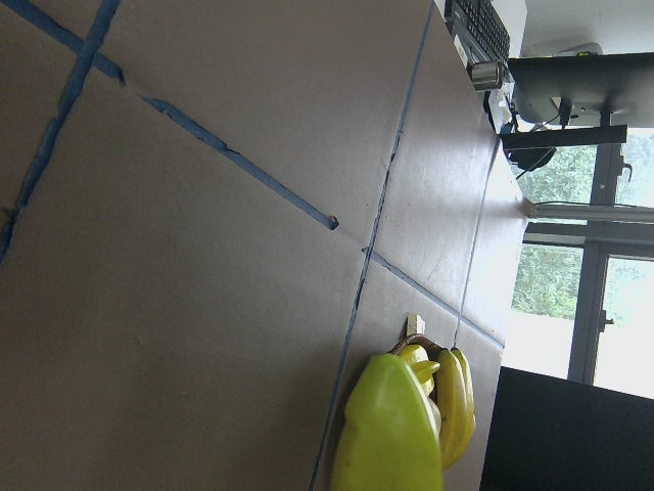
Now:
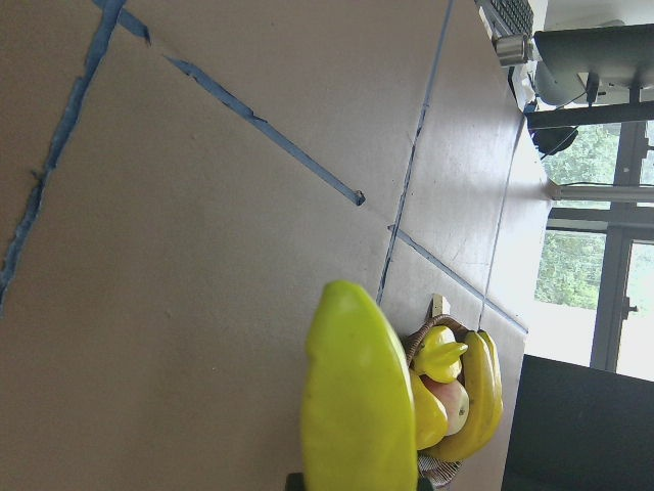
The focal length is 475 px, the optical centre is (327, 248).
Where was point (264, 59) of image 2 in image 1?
[237, 94]
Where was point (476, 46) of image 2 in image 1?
[451, 74]
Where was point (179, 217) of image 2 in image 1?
[151, 248]
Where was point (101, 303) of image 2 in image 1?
[72, 333]
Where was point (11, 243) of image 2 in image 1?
out of view
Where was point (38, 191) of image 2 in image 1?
[11, 228]
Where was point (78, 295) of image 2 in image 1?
[49, 326]
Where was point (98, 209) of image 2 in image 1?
[70, 243]
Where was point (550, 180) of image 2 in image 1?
[526, 198]
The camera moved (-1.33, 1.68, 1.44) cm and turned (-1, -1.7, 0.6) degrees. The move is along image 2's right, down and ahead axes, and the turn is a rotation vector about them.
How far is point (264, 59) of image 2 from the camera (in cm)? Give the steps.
In image 1: (237, 94)
Lens distortion: small
Corrected for the turn = (237, 94) rotated by (1, 1.7, -0.6) degrees = (249, 86)
Disparity in y = 86 - 59 = 27 px
Pixels from centre = 86 - 248 = -162 px
Depth = (focal length * move down - pixels from centre * move ahead) / disparity = (475 * 1.68 - (-162) * 1.44) / 27 = (798 - (-233.28)) / 27 = 1031.28 / 27 = 38.2 cm
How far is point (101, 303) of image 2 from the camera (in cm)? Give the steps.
In image 1: (72, 333)
Lens distortion: small
Corrected for the turn = (72, 333) rotated by (1, 1.7, -0.6) degrees = (91, 326)
Disparity in y = 326 - 303 = 23 px
Pixels from centre = 326 - 248 = 78 px
Depth = (focal length * move down - pixels from centre * move ahead) / disparity = (475 * 1.68 - 78 * 1.44) / 23 = (798 - 112.32) / 23 = 685.68 / 23 = 29.8 cm
